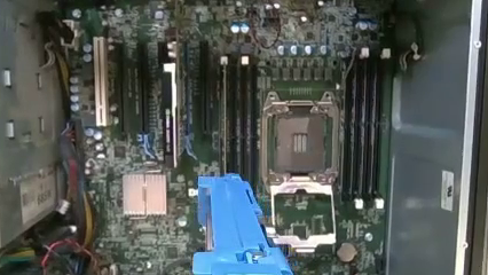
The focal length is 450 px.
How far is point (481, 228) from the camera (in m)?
0.311
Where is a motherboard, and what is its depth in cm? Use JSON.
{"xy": [260, 86], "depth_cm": 44.5}
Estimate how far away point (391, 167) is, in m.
0.451
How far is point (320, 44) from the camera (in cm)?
43.9
